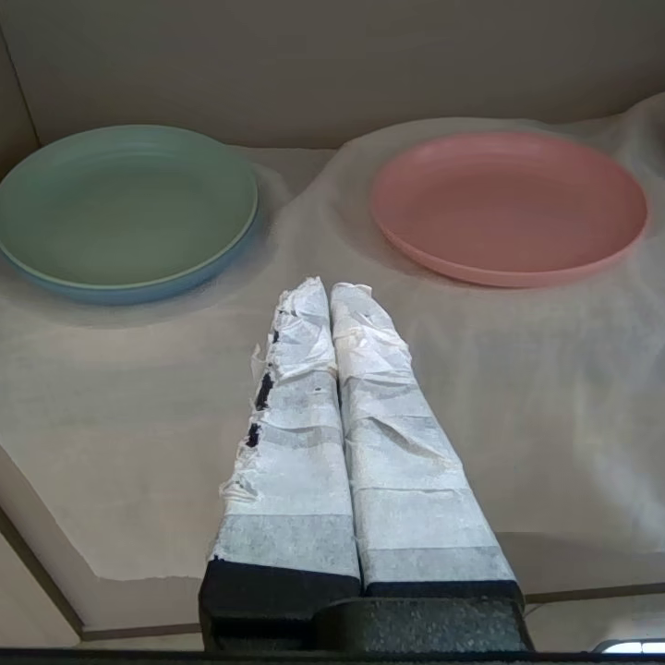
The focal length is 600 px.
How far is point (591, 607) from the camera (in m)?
0.693
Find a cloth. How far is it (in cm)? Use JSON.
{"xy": [644, 391], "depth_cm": 41.2}
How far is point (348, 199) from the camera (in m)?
0.485
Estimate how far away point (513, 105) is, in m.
0.621
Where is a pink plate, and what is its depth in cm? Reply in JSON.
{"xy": [504, 206], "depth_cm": 46.1}
